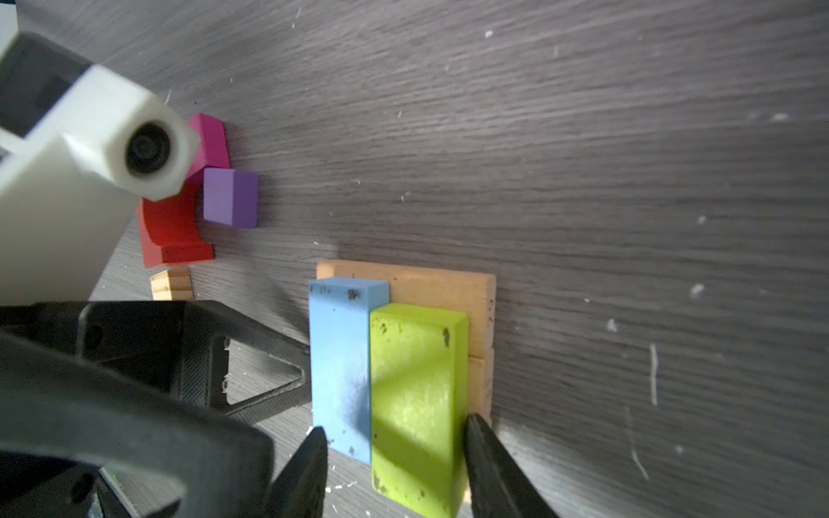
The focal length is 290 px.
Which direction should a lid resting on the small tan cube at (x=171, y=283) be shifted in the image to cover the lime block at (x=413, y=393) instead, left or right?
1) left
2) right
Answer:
2
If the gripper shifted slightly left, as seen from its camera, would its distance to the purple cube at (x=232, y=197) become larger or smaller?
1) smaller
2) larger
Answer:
1
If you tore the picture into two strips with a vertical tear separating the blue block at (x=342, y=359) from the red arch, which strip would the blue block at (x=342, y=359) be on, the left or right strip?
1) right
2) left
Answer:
1
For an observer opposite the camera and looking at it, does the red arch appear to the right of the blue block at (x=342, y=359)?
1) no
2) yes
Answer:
2
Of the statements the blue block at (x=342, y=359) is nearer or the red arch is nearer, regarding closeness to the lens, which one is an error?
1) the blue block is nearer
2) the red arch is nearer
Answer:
2
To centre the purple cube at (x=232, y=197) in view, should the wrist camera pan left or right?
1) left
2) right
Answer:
1
